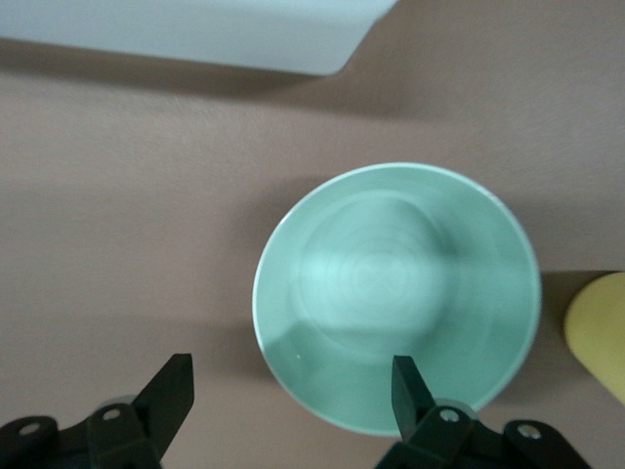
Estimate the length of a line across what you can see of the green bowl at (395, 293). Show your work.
Actual size ≈ 12.4 cm
Edge pixels: (257, 338), (534, 254)
Size in pixels = √((534 - 257)² + (338 - 254)²) = 289 px
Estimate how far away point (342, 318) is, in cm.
20.5
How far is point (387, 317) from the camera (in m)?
0.20
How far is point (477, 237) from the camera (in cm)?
18.0
